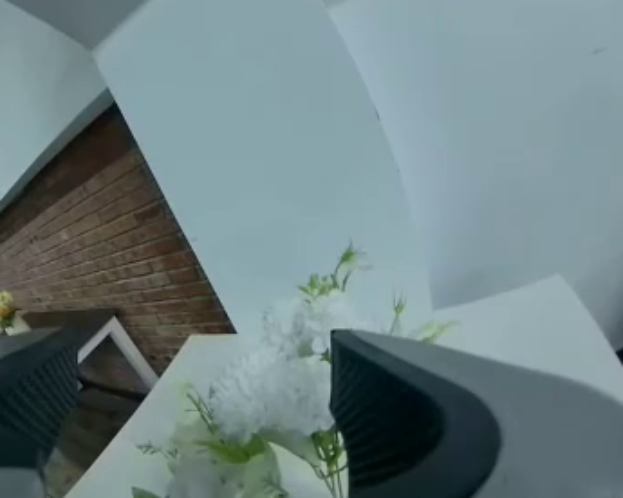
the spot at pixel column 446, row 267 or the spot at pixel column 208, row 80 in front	spot at pixel column 208, row 80
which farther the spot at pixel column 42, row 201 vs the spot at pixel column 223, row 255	spot at pixel column 42, row 201
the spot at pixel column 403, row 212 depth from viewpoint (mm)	459
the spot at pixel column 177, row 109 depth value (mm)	397
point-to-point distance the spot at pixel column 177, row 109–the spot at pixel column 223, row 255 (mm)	306
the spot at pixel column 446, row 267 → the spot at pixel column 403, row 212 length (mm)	306
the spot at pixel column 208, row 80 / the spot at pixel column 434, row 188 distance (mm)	499
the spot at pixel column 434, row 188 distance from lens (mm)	598
